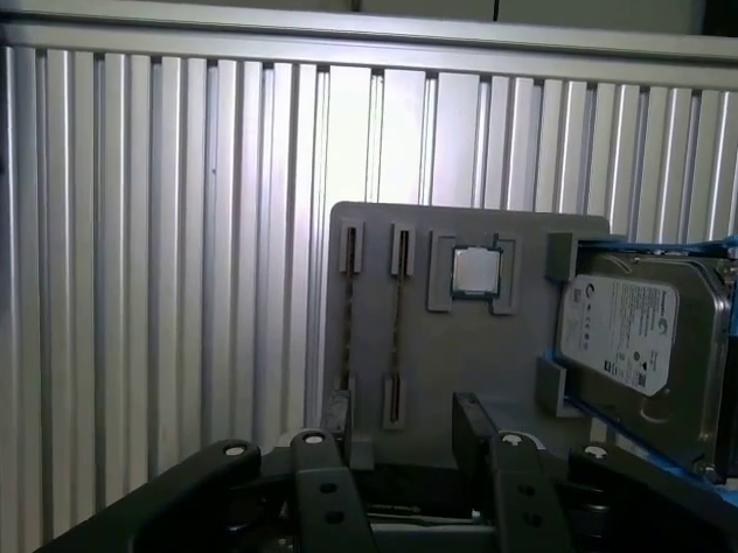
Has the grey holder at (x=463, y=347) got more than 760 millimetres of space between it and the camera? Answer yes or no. no
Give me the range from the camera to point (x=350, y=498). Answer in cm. The camera is 8.5 centimetres from point (x=350, y=498).
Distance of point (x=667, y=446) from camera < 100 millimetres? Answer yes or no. no
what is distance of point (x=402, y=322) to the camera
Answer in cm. 33.6 centimetres.
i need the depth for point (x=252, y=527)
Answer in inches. 4.0 inches from the camera.
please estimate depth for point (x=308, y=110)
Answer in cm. Close to 33.1 centimetres.
